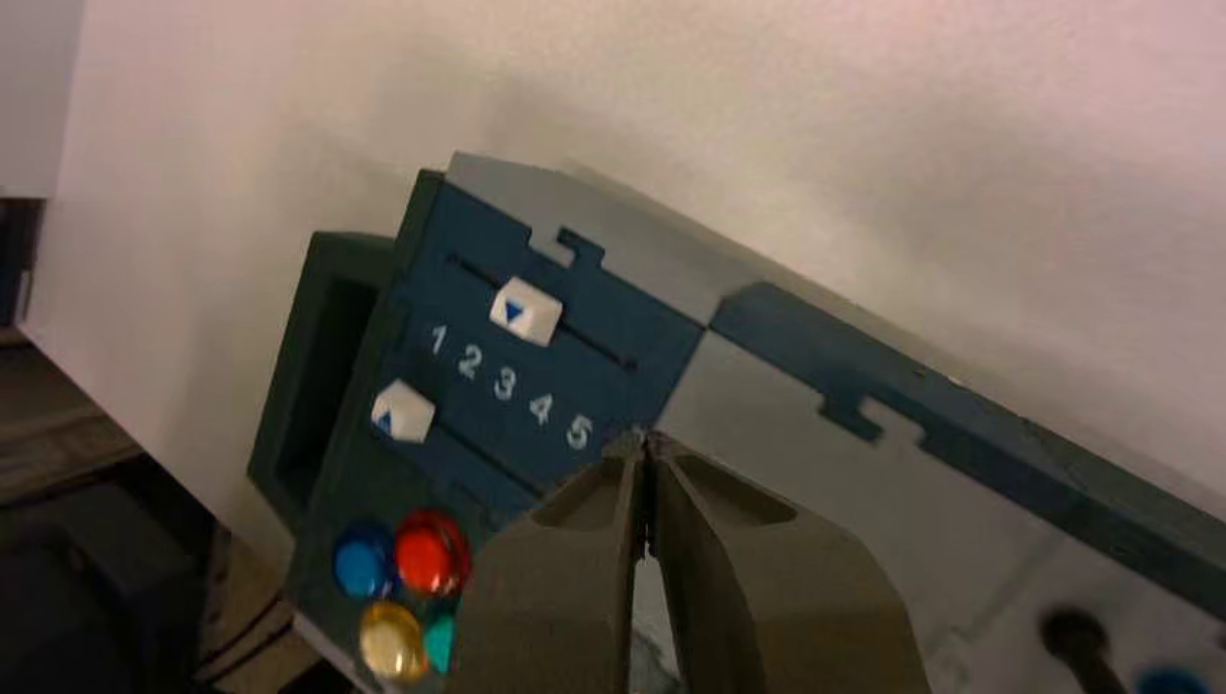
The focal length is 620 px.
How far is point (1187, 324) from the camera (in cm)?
20.2
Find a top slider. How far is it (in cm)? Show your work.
Location: (526, 310)
Endpoints: (496, 294), (554, 328)
Apparent span = √((554 - 496)² + (328 - 294)²) = 67 px
Actual span ≈ 2.1 cm
Distance = focal length · actual span / apparent span = 620 · 2.1 / 67 = 19.4 cm
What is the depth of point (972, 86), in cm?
21.7
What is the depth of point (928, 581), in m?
0.166
